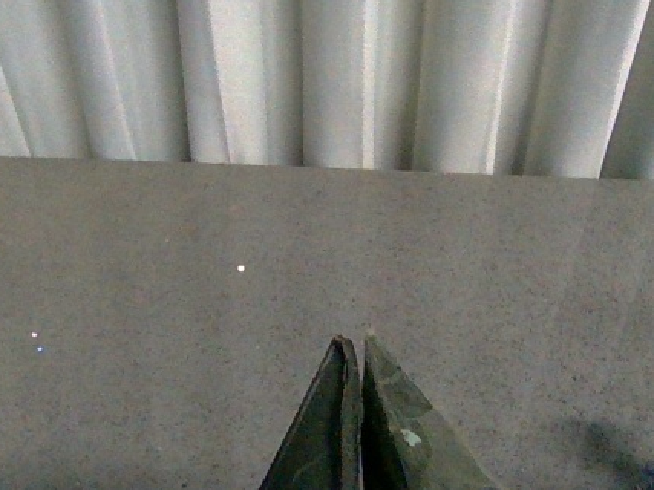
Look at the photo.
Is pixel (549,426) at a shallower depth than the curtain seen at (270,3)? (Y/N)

Y

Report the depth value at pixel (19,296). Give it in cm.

Roughly 49.2 centimeters.

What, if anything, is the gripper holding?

The gripper does not appear to be holding anything.

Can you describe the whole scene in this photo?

A mostly bare, speckled grey-brown surface fills most of the view, with a pale, pleated curtain-like backdrop along the top. Dark, tapered gripper fingers point up from the bottom centre. A few tiny bright dots show on the surface, and there is a dark blurry patch in the lower right corner.

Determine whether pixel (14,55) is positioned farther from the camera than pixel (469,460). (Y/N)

Y

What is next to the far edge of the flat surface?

A pale, pleated curtain-like backdrop is next to the far edge of the surface.

